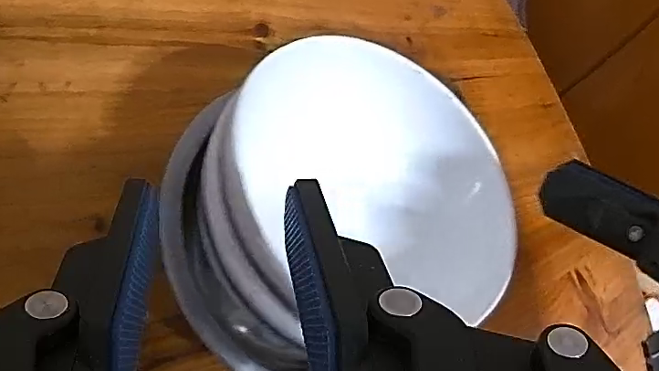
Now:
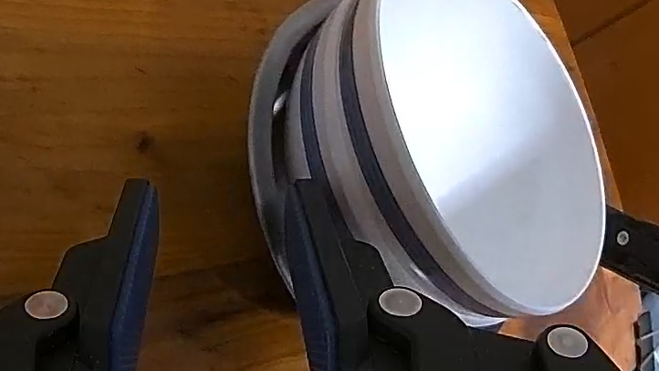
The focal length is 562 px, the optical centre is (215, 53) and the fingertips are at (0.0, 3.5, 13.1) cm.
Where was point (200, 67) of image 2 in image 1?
[146, 157]
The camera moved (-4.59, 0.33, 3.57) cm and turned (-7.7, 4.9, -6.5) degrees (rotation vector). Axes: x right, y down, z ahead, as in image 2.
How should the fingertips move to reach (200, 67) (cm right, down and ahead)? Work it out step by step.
In image 1: (146, 157)
Lens distortion: small
With the camera's turn undone = (146, 157) rotated by (7.7, -4.9, 6.5) degrees = (91, 70)
Disparity in x = 91 - 200 = -109 px
Pixels from centre = 91 - 215 = -124 px
Depth = (focal length * move right - pixels from centre * move ahead) / disparity = (562 * (-4.59) - (-124) * 3.57) / (-109) = (-2579.58 - (-442.68)) / (-109) = -2136.9 / (-109) = 19.6 cm
Right of the camera = (x - centre x) * depth / focal length = (200 - 215) * 19.6 / 562 = -0.5 cm
Down from the camera = (y - centre y) * depth / focal length = (67 - 53) * 19.6 / 562 = 0.5 cm
Offset = (right, down, depth) - fingertips = (-0.5, 0.5, 19.6) - (0.0, 3.5, 13.1) = (-0.5, -3.0, 6.5) cm
Between the fingers? no
